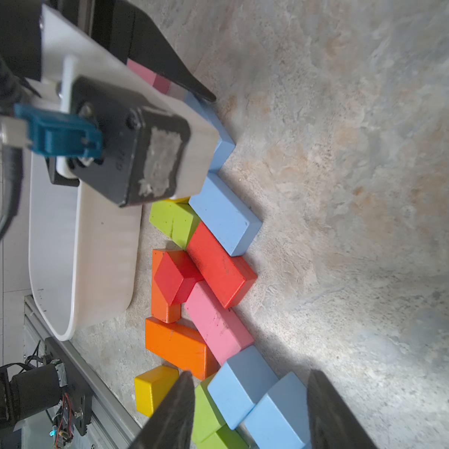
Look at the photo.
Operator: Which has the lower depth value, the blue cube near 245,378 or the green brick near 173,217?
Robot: blue cube
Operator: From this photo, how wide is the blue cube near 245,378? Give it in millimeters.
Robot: 30
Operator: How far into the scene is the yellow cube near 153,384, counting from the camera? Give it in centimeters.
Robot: 22.4
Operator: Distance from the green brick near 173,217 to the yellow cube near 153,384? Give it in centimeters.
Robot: 13.9
